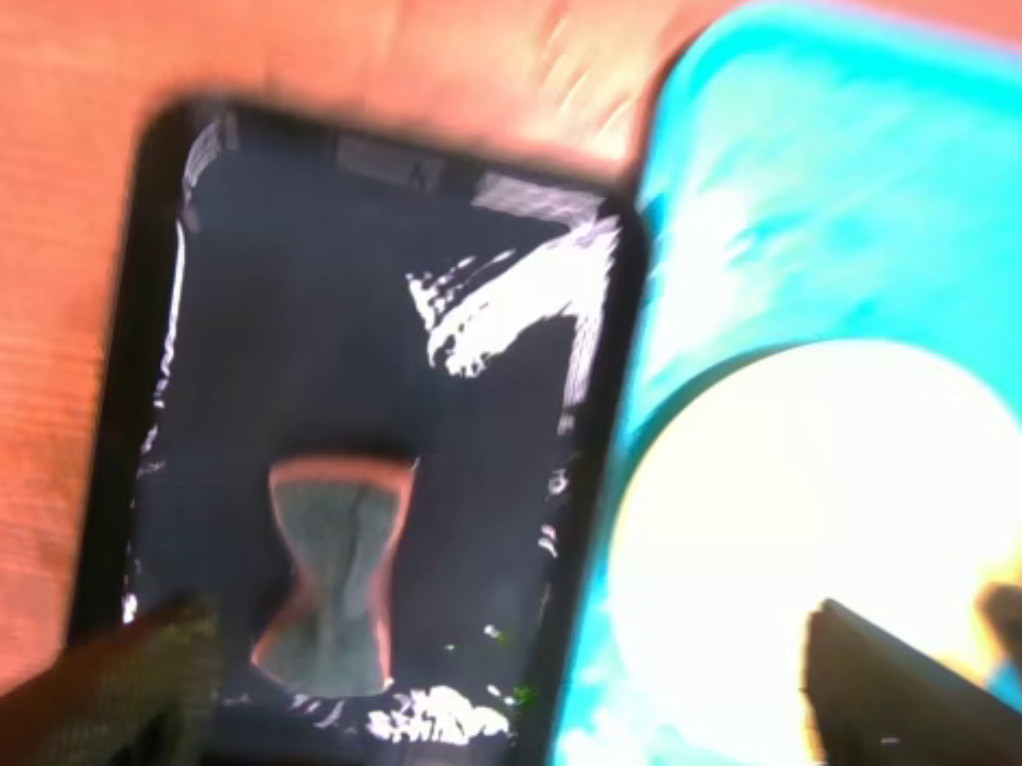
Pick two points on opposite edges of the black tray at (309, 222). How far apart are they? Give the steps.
True size ≈ 20.4 cm
Edges: (102, 404), (591, 504)
Apparent size = √((591 − 102)² + (504 − 404)²) = 499 px
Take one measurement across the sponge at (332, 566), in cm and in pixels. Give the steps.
True size ≈ 9.8 cm
Edges: (320, 696), (343, 456)
Apparent size = √((343 − 320)² + (696 − 456)²) = 241 px
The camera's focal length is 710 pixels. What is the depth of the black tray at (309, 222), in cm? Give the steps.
Distance = focal length × true size ÷ apparent size = 710 × 20.4 ÷ 499 = 29.0 cm
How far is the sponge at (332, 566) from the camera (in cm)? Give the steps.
Distance = focal length × true size ÷ apparent size = 710 × 9.8 ÷ 241 = 28.9 cm
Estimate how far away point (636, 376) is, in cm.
30.6
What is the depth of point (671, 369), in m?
0.308
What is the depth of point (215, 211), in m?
0.277
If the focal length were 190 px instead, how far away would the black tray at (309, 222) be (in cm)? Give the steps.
Distance = focal length × true size ÷ apparent size = 190 × 20.4 ÷ 499 = 7.8 cm
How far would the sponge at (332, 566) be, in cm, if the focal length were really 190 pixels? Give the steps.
Distance = focal length × true size ÷ apparent size = 190 × 9.8 ÷ 241 = 7.7 cm
